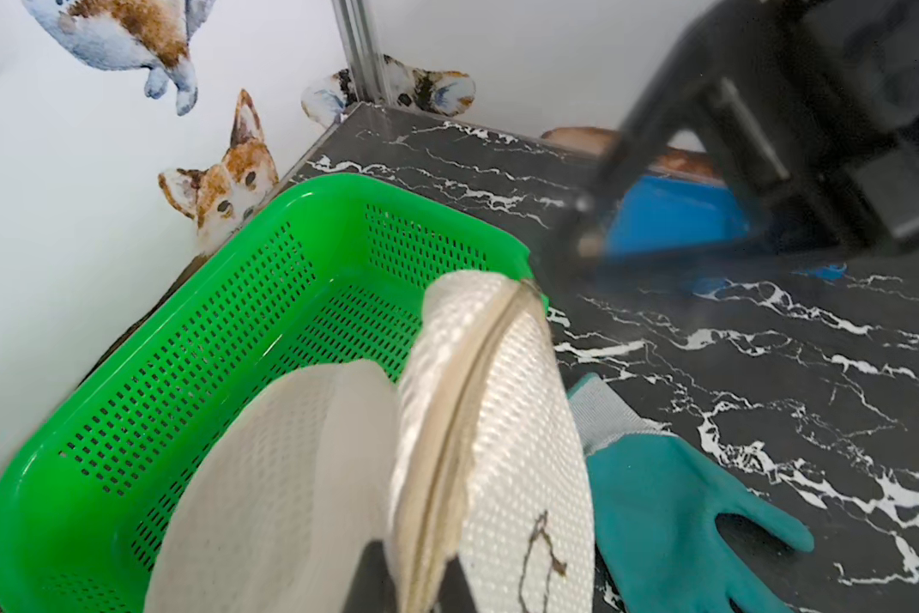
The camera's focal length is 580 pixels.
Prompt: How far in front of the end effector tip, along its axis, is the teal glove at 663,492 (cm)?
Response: About 22.2 centimetres along the axis.

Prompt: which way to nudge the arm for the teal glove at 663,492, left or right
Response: That's right.

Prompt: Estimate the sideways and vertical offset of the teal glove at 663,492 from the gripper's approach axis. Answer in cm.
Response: Move 17.4 centimetres to the right and 23.4 centimetres down.

